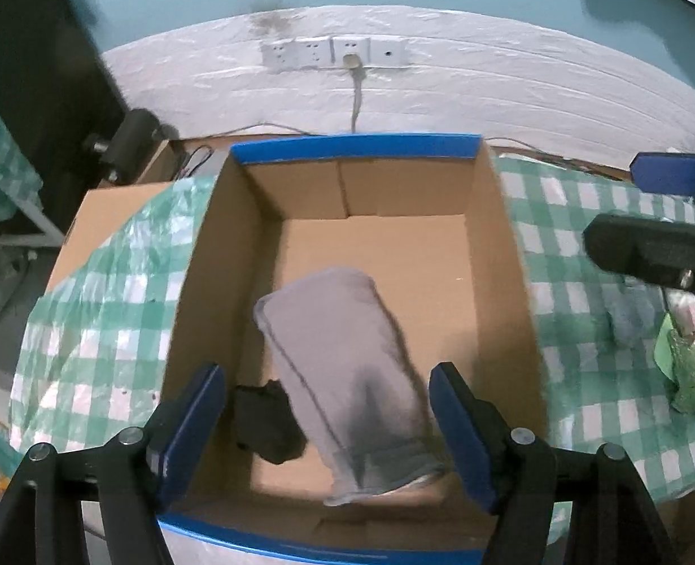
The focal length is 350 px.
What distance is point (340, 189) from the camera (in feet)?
1.068

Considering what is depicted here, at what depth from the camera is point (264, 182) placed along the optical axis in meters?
0.321

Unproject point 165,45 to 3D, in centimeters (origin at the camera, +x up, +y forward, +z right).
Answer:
(60.6, 63.9, -45.4)

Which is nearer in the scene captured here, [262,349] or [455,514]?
[455,514]

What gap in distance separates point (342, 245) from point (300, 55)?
60.4cm

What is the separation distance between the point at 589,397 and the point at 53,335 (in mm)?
588

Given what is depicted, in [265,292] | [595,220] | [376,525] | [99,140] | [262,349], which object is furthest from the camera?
[99,140]

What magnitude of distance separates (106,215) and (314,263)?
30.8 centimetres

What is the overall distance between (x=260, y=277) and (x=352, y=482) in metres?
0.218

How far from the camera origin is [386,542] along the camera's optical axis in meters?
0.171

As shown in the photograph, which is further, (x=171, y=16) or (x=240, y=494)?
(x=171, y=16)

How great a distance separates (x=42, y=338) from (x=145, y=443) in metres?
0.395

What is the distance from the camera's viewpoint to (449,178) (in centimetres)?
30.0

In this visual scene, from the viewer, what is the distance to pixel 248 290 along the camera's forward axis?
32.5 cm

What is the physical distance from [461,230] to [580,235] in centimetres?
15.7

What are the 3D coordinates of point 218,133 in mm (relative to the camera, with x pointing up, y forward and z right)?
(452, 926, -386)

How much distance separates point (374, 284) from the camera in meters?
0.325

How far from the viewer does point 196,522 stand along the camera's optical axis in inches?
6.23

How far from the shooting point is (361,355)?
0.833ft

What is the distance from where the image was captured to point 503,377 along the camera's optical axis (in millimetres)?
224

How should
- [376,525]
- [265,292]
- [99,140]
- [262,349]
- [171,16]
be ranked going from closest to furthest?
[376,525] < [262,349] < [265,292] < [171,16] < [99,140]

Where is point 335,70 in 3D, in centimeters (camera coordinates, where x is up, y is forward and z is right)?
(50.5, 71.9, -2.1)

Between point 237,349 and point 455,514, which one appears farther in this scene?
point 237,349
